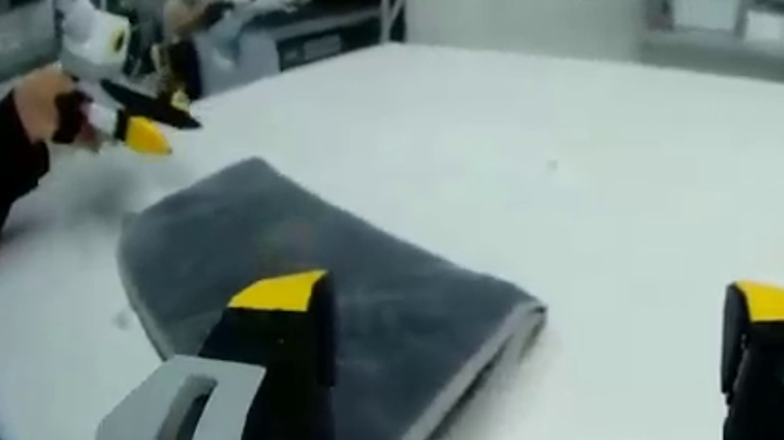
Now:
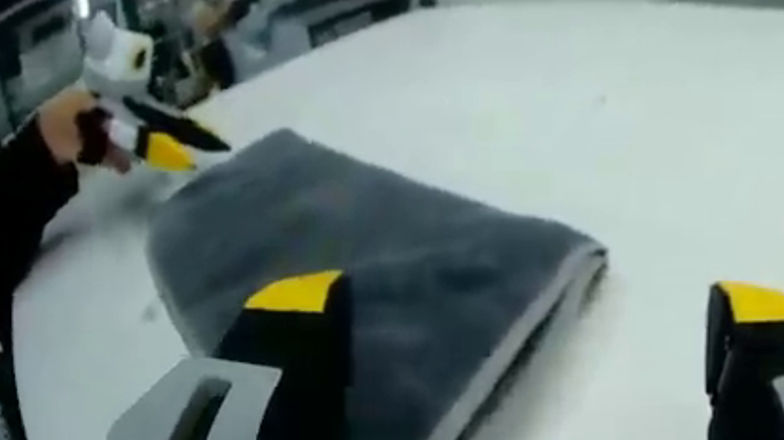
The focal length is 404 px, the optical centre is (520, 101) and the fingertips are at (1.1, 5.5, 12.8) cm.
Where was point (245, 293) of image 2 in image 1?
[227, 296]
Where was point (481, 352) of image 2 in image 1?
[436, 384]
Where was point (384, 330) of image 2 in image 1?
[351, 362]
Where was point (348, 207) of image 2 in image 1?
[315, 245]
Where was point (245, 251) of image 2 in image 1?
[219, 276]
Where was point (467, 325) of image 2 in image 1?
[423, 361]
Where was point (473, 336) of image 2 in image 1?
[428, 372]
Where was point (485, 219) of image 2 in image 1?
[441, 271]
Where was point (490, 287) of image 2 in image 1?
[444, 331]
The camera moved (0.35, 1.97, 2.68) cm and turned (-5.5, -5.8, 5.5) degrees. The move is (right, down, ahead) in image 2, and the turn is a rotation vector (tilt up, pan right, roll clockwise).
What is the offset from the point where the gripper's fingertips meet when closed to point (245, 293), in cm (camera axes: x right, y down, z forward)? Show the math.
Same point in image 1: (227, 296)
Lens distortion: too large to triangulate
Estimated depth: about 15.2 cm
Right of the camera: about -13.9 cm
Down from the camera: about 9.7 cm
Offset = (right, down, depth) - fingertips = (-13.9, 9.7, 15.2) - (1.1, 5.5, 12.8) = (-15.0, 4.2, 2.4) cm
Would closing now pinch that exact spot? no
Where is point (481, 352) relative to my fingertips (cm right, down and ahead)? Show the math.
Same point in image 1: (436, 384)
Lens distortion: too large to triangulate
Estimated depth: about 13.3 cm
Right of the camera: about -1.5 cm
Down from the camera: about 9.7 cm
Offset = (right, down, depth) - fingertips = (-1.5, 9.7, 13.3) - (1.1, 5.5, 12.8) = (-2.6, 4.2, 0.5) cm
Would closing now pinch that exact spot? no
